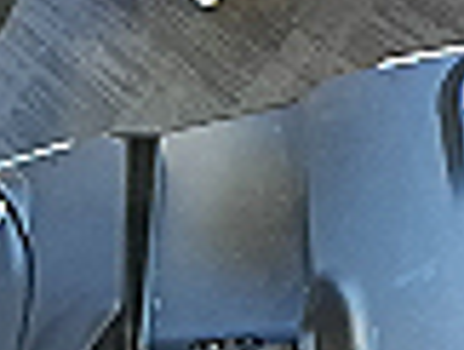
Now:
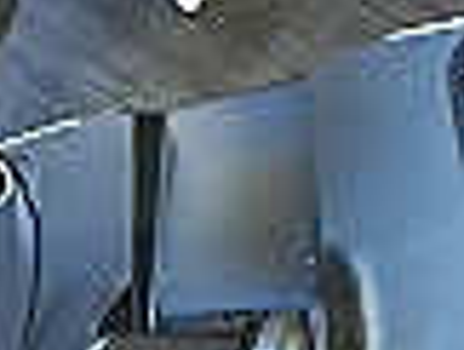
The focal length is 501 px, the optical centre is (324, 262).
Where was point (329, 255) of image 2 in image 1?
[319, 283]
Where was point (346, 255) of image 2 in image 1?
[337, 283]
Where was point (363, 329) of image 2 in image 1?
out of view
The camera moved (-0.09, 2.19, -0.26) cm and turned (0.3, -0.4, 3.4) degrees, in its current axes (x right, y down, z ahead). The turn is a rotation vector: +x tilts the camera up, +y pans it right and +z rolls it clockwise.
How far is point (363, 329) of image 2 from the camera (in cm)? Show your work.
Match in image 1: out of view, so can't triangulate
Estimated depth ≈ 41.0 cm
